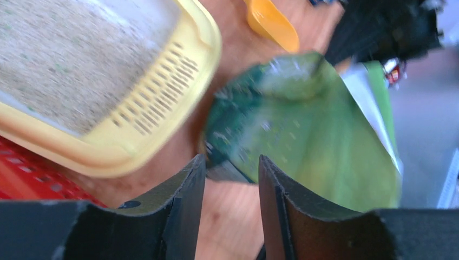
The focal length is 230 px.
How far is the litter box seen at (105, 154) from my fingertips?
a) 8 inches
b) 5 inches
a

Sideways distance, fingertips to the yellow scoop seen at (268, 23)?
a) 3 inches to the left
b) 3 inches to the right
b

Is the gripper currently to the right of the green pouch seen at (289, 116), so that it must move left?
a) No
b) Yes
a

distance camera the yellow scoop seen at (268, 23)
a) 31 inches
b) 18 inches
b

